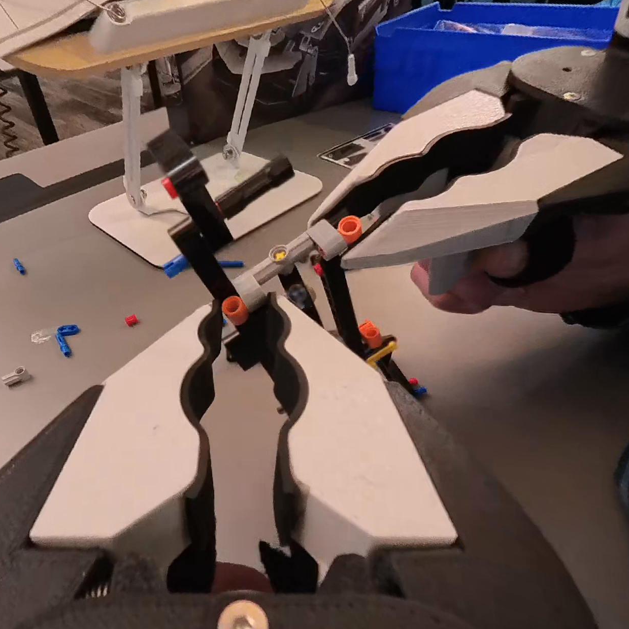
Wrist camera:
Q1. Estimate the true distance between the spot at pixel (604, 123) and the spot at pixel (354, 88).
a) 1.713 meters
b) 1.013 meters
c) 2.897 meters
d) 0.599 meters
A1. d) 0.599 meters

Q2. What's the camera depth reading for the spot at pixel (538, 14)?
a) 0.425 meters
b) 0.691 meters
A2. b) 0.691 meters

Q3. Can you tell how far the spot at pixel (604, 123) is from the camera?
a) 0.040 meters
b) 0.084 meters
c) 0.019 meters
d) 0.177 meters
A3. d) 0.177 meters

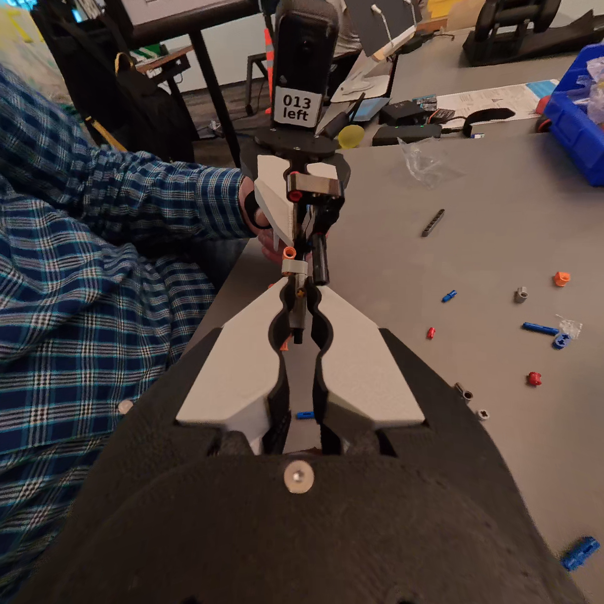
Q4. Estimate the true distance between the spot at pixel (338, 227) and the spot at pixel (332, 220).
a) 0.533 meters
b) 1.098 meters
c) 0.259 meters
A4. c) 0.259 meters

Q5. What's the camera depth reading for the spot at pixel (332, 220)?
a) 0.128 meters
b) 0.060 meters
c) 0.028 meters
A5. a) 0.128 meters

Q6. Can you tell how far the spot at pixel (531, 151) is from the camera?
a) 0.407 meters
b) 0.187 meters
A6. a) 0.407 meters

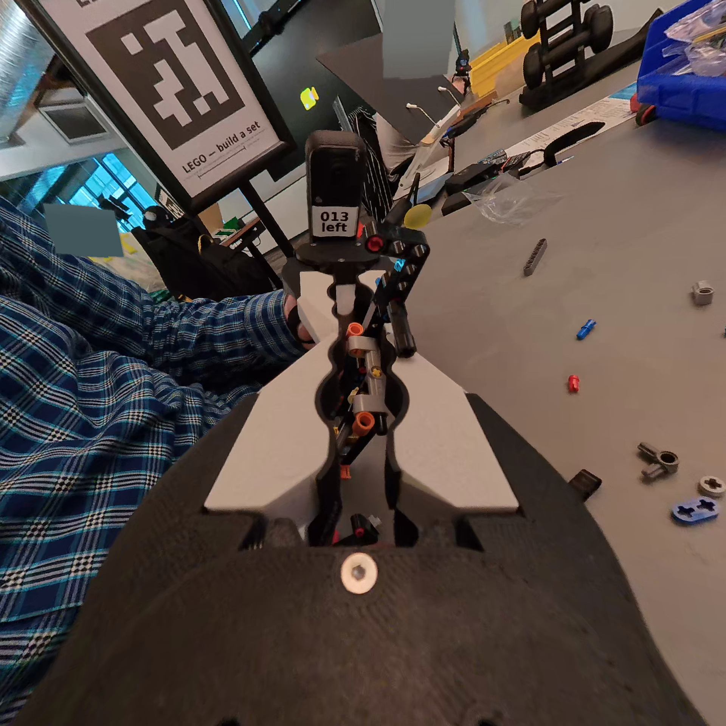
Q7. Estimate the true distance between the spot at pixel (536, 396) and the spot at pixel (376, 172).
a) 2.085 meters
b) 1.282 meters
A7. a) 2.085 meters

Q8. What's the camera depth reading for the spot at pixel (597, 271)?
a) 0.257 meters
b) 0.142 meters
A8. a) 0.257 meters

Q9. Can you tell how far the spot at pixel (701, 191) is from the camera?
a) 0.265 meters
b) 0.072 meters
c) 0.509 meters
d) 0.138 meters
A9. a) 0.265 meters

